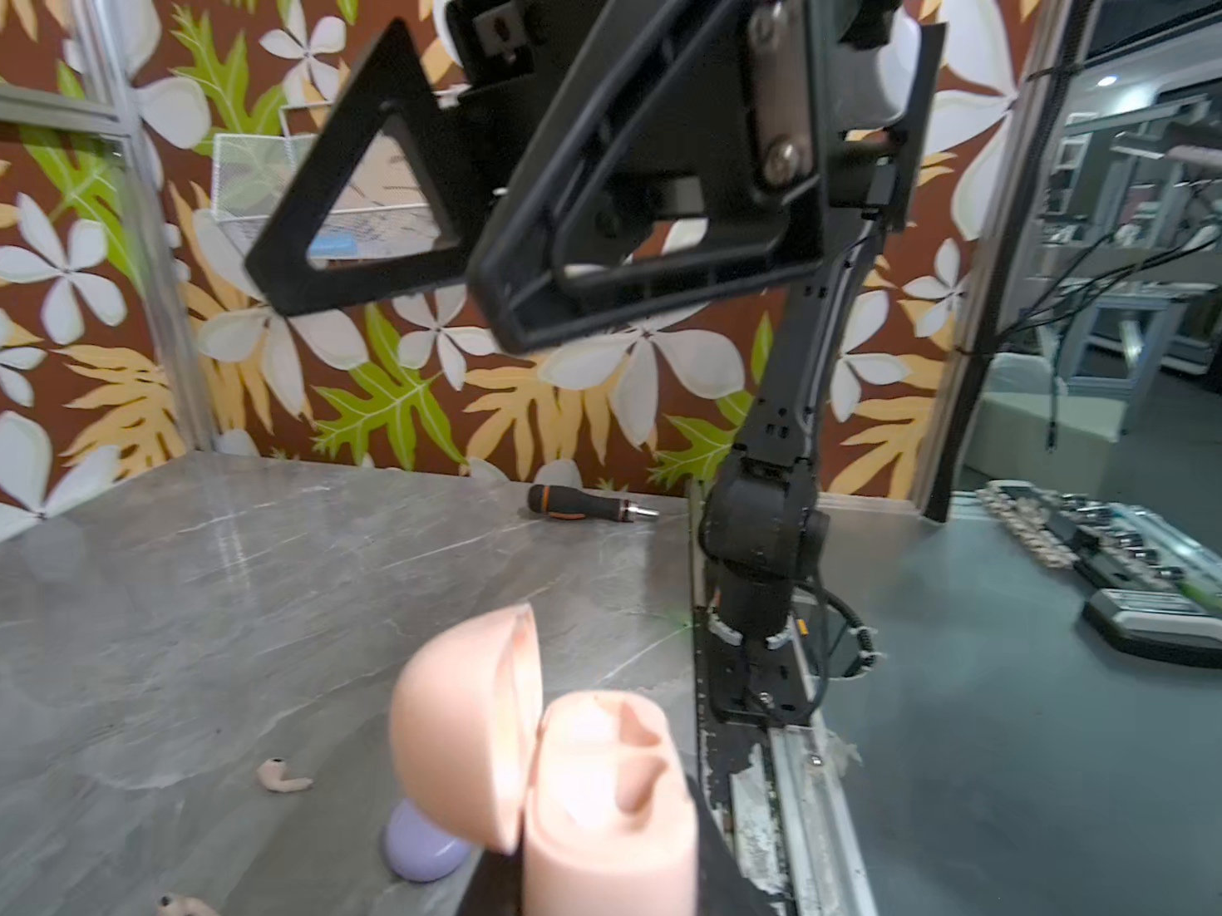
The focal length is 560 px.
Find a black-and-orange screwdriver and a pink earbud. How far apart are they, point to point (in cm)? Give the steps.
Black-and-orange screwdriver: at (550, 500), depth ~ 64.7 cm
Pink earbud: at (174, 908), depth ~ 28.4 cm
Difference across the image ~ 24.7 cm
Depth difference = 64.7 - 28.4 = 36.3 cm
Total distance = sqrt(difference across the image**2 + depth difference**2) = sqrt(24.7**2 + 36.3**2) = 43.9 cm
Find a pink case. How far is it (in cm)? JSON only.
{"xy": [578, 784], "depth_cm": 7.0}
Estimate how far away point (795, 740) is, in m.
0.39
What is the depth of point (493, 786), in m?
0.07
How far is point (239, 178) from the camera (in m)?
0.61
